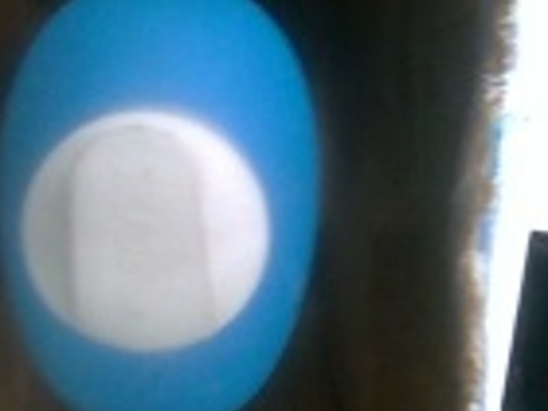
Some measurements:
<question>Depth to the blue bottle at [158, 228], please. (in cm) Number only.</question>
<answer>10.5</answer>
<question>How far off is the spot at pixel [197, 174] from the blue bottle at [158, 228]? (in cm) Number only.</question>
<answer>0.8</answer>
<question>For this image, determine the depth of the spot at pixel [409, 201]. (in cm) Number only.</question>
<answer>17.4</answer>
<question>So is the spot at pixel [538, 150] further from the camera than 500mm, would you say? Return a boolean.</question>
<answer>False</answer>
